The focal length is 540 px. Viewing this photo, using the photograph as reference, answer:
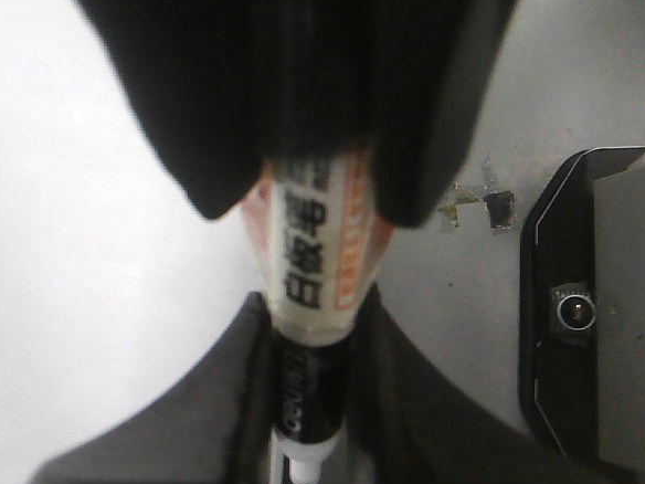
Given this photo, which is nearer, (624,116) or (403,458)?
(403,458)

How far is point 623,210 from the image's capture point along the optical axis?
693 millimetres

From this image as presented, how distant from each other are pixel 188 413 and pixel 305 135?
0.038 metres

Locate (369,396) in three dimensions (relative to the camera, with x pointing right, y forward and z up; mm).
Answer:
(7, 84, -23)

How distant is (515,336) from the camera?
94.5 centimetres

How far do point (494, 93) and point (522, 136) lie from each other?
0.334 feet

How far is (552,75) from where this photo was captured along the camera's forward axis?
1007 mm

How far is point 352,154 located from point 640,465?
72.1 centimetres

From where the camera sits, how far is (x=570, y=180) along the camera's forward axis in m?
0.849

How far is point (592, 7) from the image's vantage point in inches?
39.69

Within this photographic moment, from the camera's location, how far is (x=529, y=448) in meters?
0.067

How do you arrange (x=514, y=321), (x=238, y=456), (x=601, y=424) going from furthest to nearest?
(x=514, y=321) > (x=601, y=424) > (x=238, y=456)

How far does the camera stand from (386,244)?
83 millimetres

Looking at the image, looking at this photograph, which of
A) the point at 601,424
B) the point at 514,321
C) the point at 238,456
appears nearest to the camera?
the point at 238,456

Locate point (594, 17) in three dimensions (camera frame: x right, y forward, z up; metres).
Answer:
(0.508, 1.004, 0.420)

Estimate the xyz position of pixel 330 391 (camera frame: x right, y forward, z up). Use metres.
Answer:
(0.001, 0.098, -0.026)

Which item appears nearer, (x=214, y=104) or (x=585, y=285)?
(x=214, y=104)

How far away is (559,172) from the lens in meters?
0.918

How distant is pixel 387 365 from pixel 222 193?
1.48 inches

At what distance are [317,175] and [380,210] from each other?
0.037 feet

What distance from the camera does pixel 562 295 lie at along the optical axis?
0.806m

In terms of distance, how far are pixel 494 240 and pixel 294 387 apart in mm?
937

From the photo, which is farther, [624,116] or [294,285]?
[624,116]
